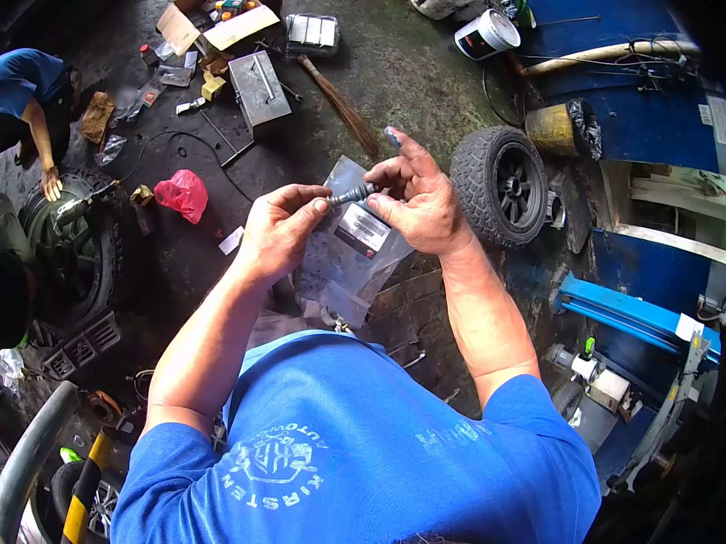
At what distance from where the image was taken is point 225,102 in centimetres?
98.1

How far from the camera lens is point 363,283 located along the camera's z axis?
1.239 feet

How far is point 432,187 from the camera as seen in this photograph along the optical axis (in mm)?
262

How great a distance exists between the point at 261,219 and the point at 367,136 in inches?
47.44

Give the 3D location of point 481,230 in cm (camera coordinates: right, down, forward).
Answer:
(66.6, -23.7, 146.2)

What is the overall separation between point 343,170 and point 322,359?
9.12 inches

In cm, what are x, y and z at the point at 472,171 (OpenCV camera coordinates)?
(58.1, -52.8, 132.4)

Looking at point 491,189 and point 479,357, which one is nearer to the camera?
point 479,357

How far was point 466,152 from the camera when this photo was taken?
1.389 metres

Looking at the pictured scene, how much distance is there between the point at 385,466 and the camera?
17.7 centimetres

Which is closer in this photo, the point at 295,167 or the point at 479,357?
the point at 479,357

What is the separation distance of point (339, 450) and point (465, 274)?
9.02 inches

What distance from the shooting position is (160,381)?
9.44 inches

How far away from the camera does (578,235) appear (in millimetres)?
2104

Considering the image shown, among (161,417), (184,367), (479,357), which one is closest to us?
(161,417)

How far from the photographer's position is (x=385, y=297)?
1.479m

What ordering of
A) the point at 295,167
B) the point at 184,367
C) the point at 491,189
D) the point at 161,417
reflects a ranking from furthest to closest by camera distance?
1. the point at 491,189
2. the point at 295,167
3. the point at 184,367
4. the point at 161,417

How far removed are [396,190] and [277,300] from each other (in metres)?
1.004

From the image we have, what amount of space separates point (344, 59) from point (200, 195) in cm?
100.2

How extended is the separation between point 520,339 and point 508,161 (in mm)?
1499

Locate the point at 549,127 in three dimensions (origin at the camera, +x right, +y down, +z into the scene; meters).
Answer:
(1.410, -1.083, 1.530)

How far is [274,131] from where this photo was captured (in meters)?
1.099
